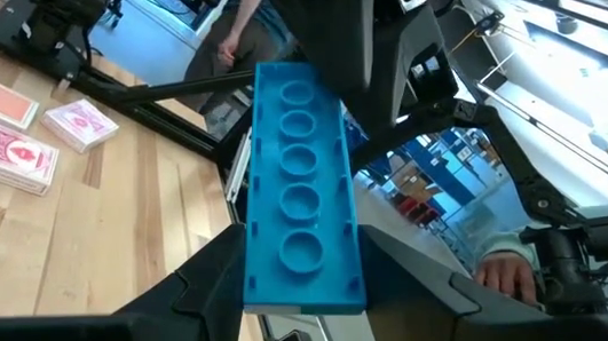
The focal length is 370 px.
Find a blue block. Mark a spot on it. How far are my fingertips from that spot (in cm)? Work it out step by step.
Where the fingertips would meet: at (307, 242), depth ≈ 11.0 cm
Blue block: at (305, 278), depth ≈ 10.3 cm
Ahead = object depth − fingertip depth = 10.3 − 11.0 = -0.7 cm
Right of the fingertips ≈ -0.1 cm
Down from the fingertips ≈ 0.9 cm
Distance = √(ahead² + right² + down²) = √((-0.7)² + (-0.1)² + 0.9²) = 1.1 cm
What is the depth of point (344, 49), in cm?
13.3
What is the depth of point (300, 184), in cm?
11.4
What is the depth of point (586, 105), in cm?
396.9
